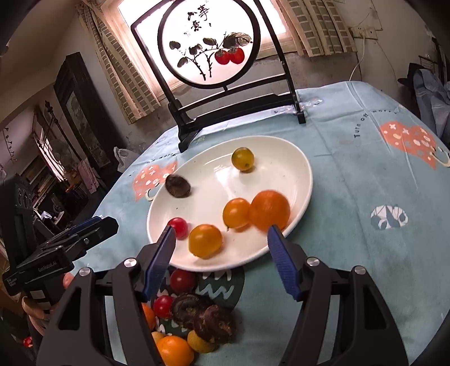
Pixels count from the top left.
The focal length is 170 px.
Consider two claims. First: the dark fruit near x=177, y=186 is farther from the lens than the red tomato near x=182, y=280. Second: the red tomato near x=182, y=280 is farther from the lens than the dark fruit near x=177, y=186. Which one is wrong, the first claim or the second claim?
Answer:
the second claim
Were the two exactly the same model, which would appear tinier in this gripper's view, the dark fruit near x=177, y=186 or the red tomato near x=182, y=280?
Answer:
the dark fruit
